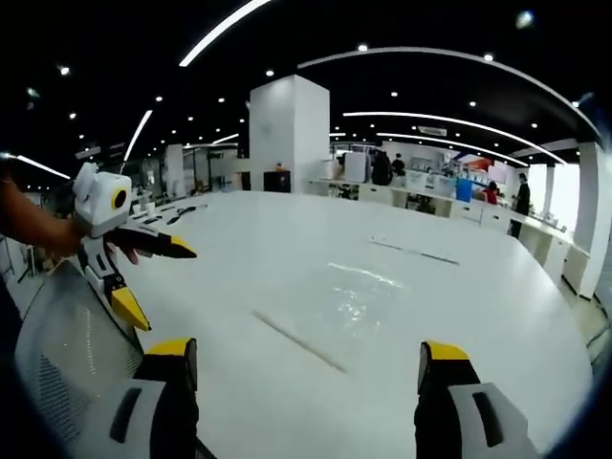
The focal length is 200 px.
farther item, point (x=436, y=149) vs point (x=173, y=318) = point (x=436, y=149)
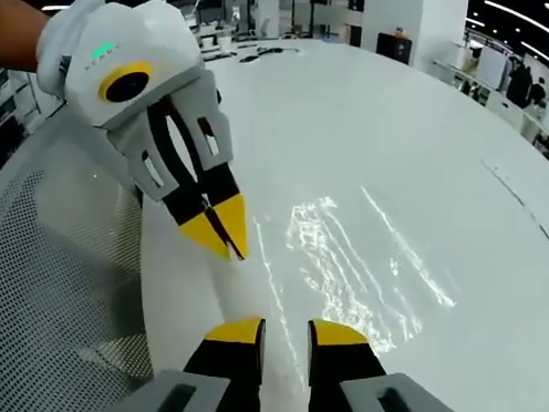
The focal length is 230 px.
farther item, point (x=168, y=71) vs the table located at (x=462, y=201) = table located at (x=462, y=201)
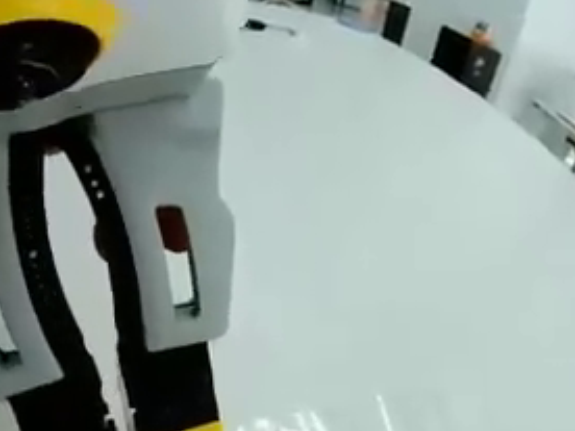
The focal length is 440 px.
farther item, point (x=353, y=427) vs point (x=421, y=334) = point (x=421, y=334)
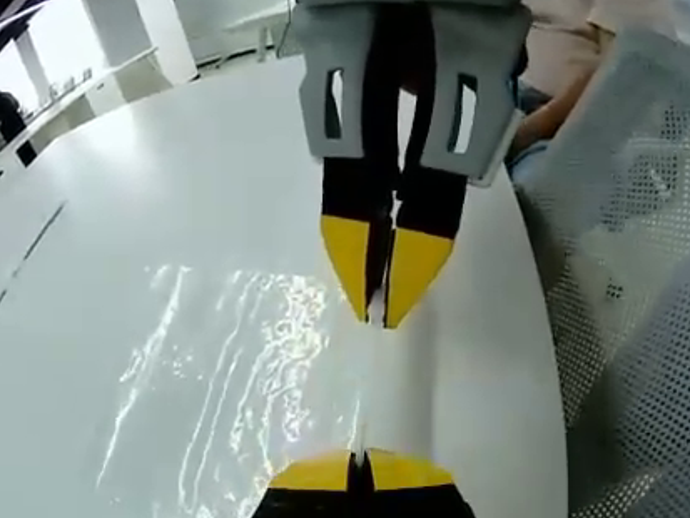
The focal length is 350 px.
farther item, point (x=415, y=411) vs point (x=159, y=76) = point (x=159, y=76)
